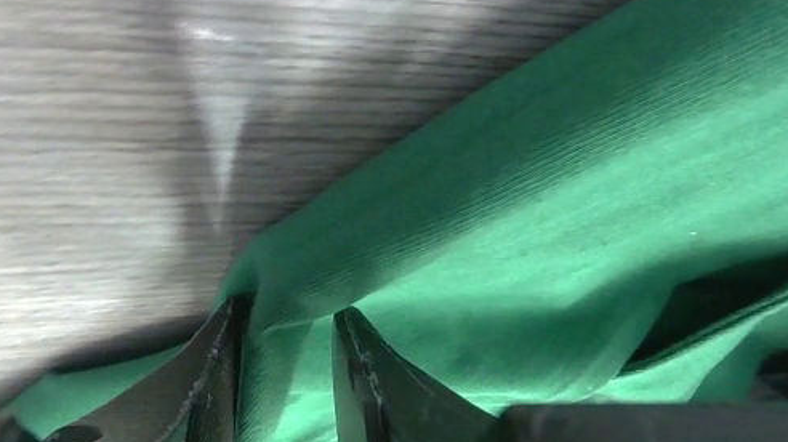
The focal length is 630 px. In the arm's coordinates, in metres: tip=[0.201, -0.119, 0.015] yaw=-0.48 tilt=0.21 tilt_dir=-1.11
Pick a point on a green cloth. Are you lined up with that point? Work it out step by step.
Green cloth: pixel (543, 247)
Where the gripper would land: (290, 312)
Gap right in the picture ≈ 0.067 m
Gap up in the picture ≈ 0.002 m
Picture right, in the arm's axes = (cos(yaw), sin(yaw)) = (cos(-0.48), sin(-0.48)) = (0.887, -0.462)
Picture up, in the arm's axes = (-sin(yaw), cos(yaw)) = (0.462, 0.887)
Move = gap right * picture right + gap up * picture up = 0.067 * (0.887, -0.462) + 0.002 * (0.462, 0.887) = (0.060, -0.029) m
New position = tip + move = (0.201, -0.119) + (0.060, -0.029) = (0.261, -0.148) m
Distance to move = sqrt(0.060^2 + (-0.029)^2) = 0.067 m
Lined up (within 0.02 m)? 0.067 >= 0.02, so no
